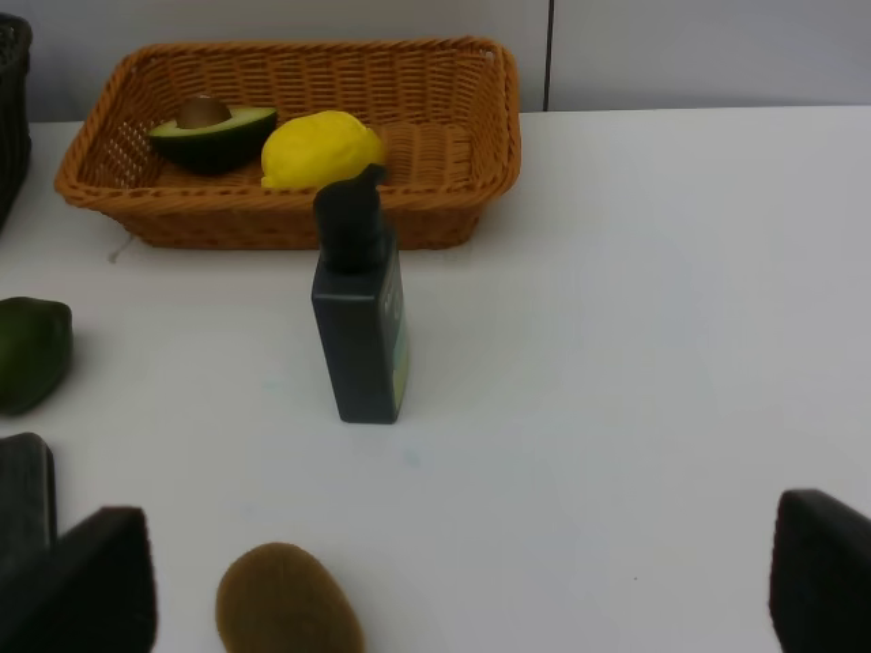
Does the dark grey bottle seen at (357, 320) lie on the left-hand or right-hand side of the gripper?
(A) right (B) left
B
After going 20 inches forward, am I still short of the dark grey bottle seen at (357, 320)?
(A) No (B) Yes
A
